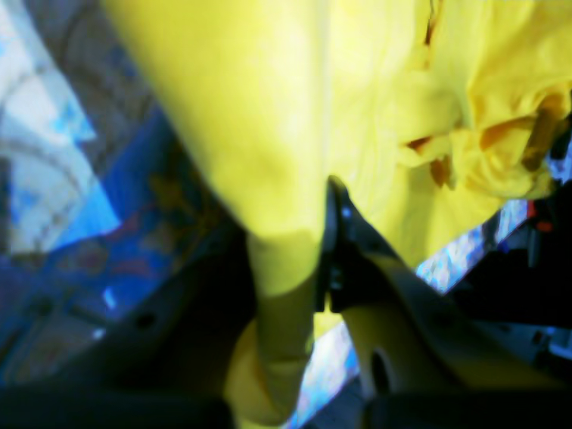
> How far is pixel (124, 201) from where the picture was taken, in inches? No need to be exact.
I'd estimate 5 inches.
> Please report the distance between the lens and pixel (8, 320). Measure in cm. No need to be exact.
Roughly 10 centimetres.
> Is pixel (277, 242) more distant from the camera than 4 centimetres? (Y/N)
Y
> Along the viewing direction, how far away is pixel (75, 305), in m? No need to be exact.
Its depth is about 0.12 metres.
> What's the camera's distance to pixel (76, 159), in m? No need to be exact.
The depth is 0.11 metres.
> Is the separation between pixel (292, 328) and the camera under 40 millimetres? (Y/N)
N
